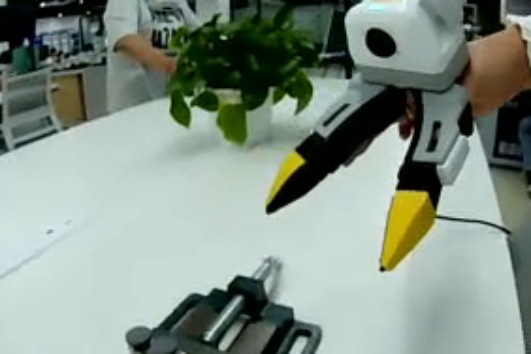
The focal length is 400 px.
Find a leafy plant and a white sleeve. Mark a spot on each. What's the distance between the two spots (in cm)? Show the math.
Leafy plant: at (257, 57), depth ≈ 75.7 cm
White sleeve: at (123, 6), depth ≈ 136.4 cm
Offset across the image ≈ 77.1 cm
Depth offset = 136.4 - 75.7 = 60.7 cm
Distance = √(offset across the image² + depth offset²) = √(77.1² + 60.7²) = 98.1 cm
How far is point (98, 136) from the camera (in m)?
1.029
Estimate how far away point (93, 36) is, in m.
5.376
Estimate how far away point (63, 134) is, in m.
1.092
